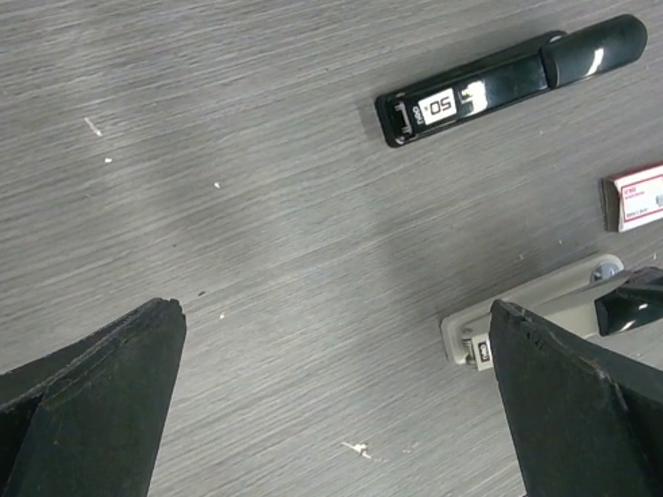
Is the point at (581, 354) more in the foreground than the point at (203, 72)? Yes.
Which is closer to where the photo was taken from, the point at (274, 31) or the point at (457, 131)? Tell me briefly. The point at (274, 31) is nearer.
Tell me how far into the scene the point at (485, 289) sits, measured from the camera. Tell me briefly. About 355 millimeters.
